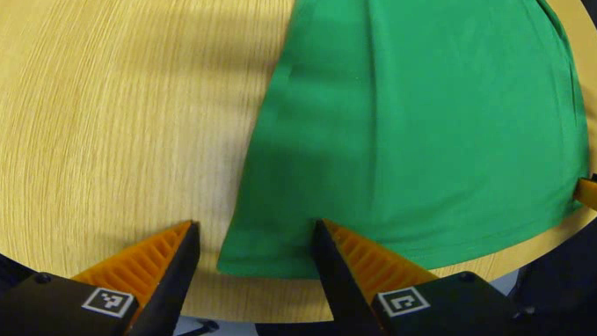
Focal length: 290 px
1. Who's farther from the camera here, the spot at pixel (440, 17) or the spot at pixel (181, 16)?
The spot at pixel (440, 17)
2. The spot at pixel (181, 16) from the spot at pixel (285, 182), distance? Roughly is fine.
135 millimetres
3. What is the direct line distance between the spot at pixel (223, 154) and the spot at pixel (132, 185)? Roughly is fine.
58 millimetres
